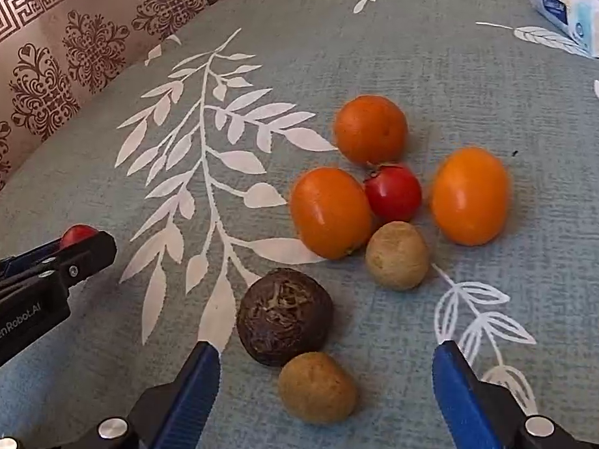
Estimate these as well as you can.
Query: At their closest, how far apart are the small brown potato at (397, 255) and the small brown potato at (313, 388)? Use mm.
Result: About 37 mm
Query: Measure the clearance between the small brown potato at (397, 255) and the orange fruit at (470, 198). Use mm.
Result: About 12 mm
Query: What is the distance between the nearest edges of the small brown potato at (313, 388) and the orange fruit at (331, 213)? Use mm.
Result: About 48 mm
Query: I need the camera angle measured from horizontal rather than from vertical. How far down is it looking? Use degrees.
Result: About 46 deg
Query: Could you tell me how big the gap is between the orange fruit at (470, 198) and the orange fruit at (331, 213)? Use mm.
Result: About 26 mm
